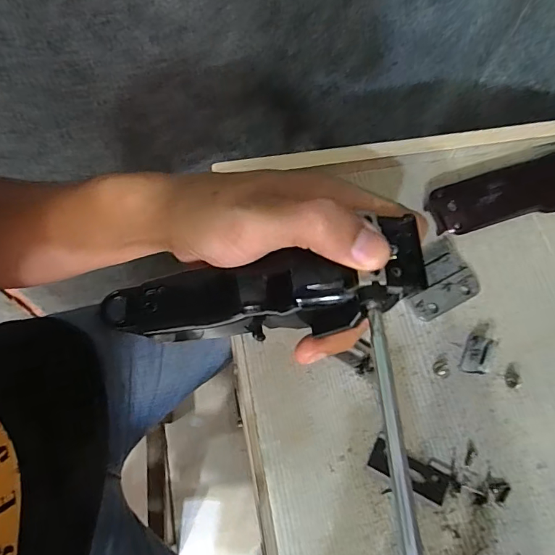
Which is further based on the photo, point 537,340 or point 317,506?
point 537,340

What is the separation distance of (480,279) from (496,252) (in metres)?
0.02

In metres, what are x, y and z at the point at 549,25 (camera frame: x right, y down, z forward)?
(0.250, -0.232, 0.421)

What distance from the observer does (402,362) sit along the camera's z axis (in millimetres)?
254

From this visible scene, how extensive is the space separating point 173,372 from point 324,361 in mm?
389

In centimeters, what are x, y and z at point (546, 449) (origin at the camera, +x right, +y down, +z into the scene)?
(14.1, 9.1, 23.8)

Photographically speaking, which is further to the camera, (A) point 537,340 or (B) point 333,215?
(A) point 537,340

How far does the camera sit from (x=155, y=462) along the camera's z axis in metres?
0.94

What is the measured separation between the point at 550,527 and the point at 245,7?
0.47m

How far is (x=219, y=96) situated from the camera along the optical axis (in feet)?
1.71

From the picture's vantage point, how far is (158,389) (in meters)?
0.57

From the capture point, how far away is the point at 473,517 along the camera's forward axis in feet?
0.73

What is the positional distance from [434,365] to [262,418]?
0.337ft

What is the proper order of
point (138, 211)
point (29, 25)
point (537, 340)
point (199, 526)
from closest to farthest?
point (138, 211) → point (537, 340) → point (29, 25) → point (199, 526)

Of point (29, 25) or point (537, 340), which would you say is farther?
point (29, 25)

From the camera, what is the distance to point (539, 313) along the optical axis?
27.2 centimetres

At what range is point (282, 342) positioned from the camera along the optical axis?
0.832 ft

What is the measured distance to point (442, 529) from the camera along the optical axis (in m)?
0.22

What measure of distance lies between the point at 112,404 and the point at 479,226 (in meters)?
0.45

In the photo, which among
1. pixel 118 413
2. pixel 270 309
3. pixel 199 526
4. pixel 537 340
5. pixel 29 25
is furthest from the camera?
pixel 199 526

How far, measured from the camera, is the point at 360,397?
24.4 cm

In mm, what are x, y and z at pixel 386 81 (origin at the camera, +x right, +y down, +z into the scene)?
(136, -247, 563)

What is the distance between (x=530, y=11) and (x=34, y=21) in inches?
18.45
